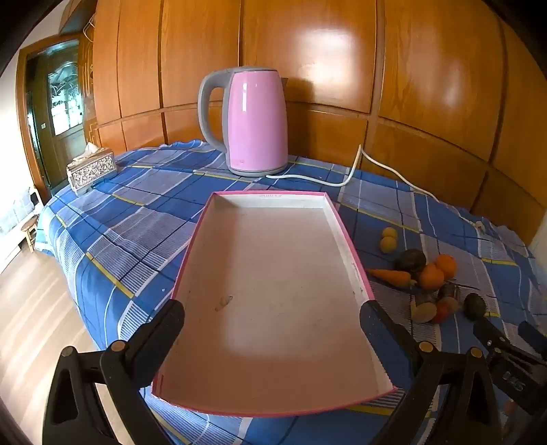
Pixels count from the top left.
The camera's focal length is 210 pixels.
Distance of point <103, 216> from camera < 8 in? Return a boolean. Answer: false
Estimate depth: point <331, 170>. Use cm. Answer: 48.7 cm or so.
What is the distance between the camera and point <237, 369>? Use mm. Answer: 152 mm, roughly.
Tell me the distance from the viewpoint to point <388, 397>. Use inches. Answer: Its depth is about 4.9 in.
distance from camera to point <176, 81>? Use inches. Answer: About 21.8 in.
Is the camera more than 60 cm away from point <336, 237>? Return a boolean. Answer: false
